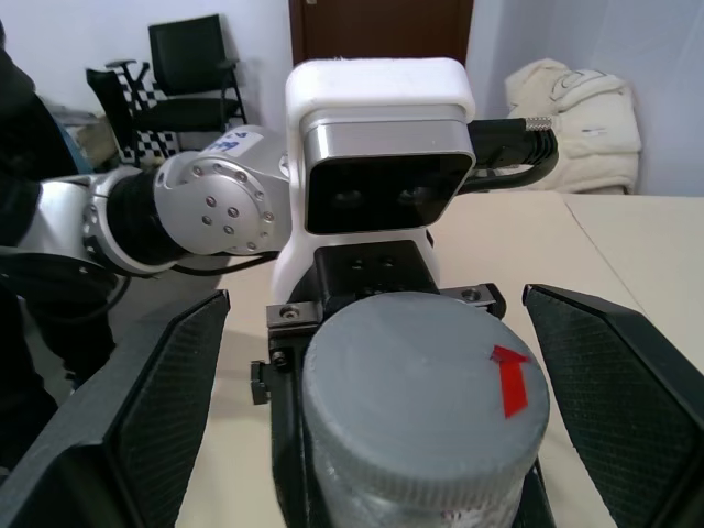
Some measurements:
<question>How much distance separates the camera from the lid at column 424, row 386? Answer in a sentence.</question>
<answer>The lid at column 424, row 386 has a depth from the camera of 7.6 cm.</answer>
<question>Which object lies further away from the lens, the spot at pixel column 653, row 510 or the spot at pixel column 658, row 111? Answer in a sentence.</question>
<answer>Comparing the spot at pixel column 653, row 510 with the spot at pixel column 658, row 111, the object at greater depth is the spot at pixel column 658, row 111.</answer>
